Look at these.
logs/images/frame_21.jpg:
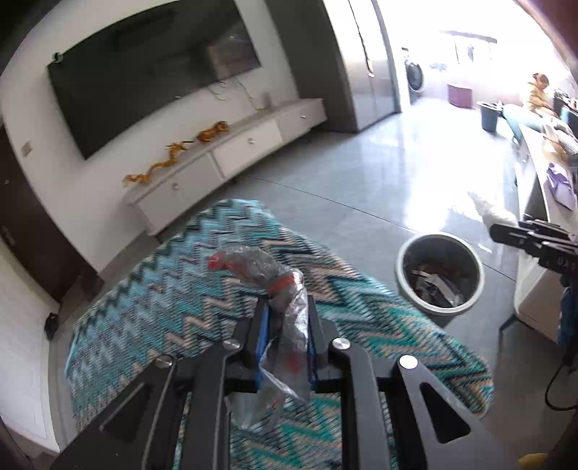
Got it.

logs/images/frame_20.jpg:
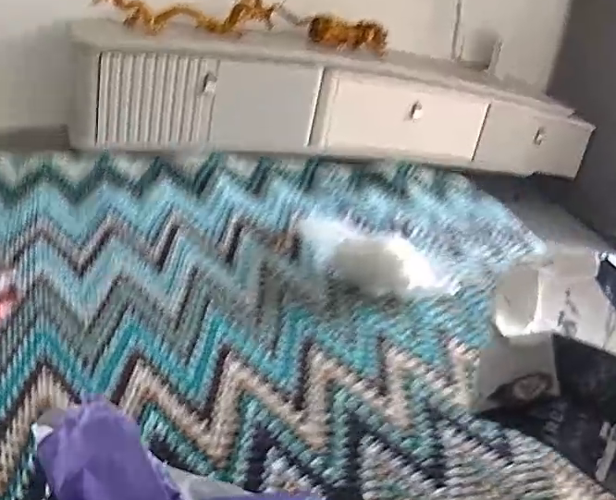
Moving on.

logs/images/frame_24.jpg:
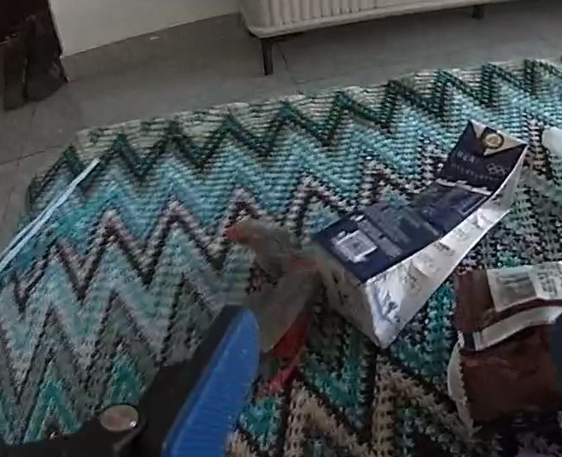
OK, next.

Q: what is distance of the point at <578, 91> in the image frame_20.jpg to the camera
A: Roughly 2.09 m.
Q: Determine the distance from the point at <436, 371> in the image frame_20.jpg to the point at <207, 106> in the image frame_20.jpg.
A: Roughly 1.24 m.
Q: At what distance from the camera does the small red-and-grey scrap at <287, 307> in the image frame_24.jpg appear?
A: Roughly 0.24 m.
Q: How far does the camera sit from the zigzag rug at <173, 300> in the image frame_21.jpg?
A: Roughly 0.33 m.
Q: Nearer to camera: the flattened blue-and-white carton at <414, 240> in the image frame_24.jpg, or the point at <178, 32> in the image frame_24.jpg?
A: The flattened blue-and-white carton at <414, 240> in the image frame_24.jpg.
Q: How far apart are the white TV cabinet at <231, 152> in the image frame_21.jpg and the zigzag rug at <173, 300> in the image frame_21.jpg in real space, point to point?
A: Roughly 1.35 m.
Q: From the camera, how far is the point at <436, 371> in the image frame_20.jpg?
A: Roughly 0.29 m.
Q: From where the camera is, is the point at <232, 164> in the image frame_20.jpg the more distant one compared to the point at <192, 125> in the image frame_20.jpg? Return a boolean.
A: False
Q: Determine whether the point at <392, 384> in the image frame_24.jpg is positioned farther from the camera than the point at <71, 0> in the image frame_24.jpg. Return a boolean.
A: False
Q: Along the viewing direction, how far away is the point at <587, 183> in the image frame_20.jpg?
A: Roughly 2.09 m.
